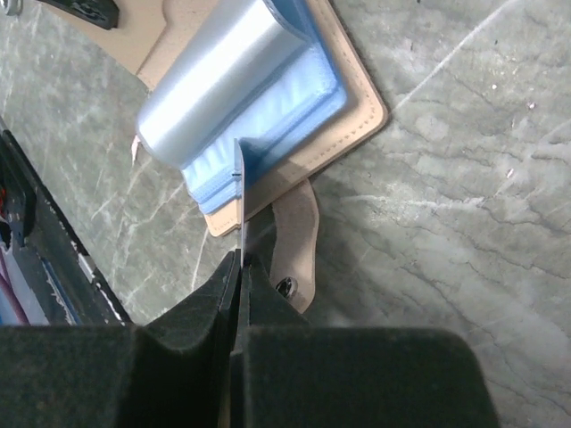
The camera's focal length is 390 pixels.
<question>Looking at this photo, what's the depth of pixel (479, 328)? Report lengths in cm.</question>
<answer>Somewhere near 12.0 centimetres.</answer>
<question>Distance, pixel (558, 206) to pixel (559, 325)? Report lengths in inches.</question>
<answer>Just about 1.2 inches.</answer>
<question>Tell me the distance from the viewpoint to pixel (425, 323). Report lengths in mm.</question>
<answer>Close to 131 millimetres.</answer>
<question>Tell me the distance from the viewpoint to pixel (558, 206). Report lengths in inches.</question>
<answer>Approximately 4.1 inches.</answer>
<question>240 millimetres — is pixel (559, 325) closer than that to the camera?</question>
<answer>Yes</answer>
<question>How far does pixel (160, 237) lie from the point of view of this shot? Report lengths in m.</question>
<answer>Close to 0.229 metres.</answer>
